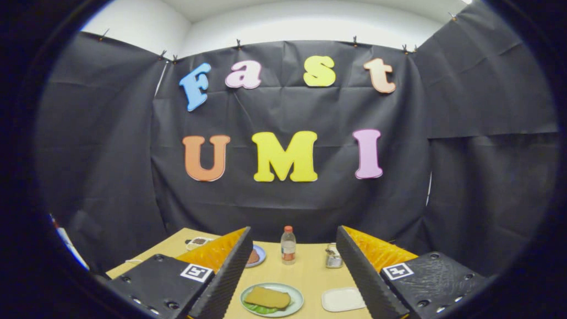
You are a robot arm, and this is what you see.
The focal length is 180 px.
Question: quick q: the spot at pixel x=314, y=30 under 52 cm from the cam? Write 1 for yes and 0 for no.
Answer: 0

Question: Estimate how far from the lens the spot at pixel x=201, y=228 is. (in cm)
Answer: 99.1 cm

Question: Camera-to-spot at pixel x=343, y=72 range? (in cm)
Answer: 91.2 cm

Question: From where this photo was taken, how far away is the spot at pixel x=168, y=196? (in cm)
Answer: 99.3 cm

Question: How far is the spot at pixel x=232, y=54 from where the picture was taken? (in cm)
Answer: 99.3 cm

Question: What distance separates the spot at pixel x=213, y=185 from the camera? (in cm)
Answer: 99.5 cm

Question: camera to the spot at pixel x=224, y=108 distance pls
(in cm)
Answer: 99.9 cm

